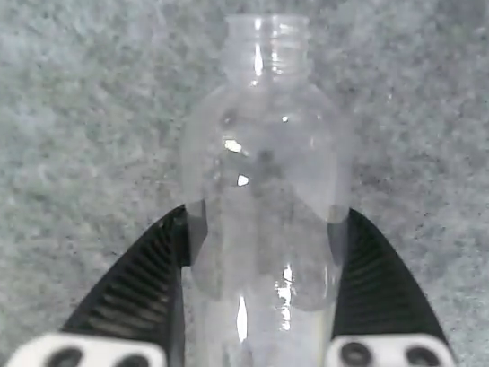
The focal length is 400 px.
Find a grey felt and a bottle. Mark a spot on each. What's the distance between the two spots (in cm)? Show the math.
Grey felt: at (101, 30), depth: about 11.0 cm
Bottle: at (265, 151), depth: about 11.5 cm
Gap in the image plane: about 5.5 cm
Depth gap = 11.5 - 11.0 = 0.5 cm
Distance = sqrt(gap in the image plane^2 + depth gap^2) = sqrt(5.5^2 + 0.5^2) = 5.5 cm
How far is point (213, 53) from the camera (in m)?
0.113
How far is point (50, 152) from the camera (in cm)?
12.1
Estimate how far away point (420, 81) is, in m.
0.118
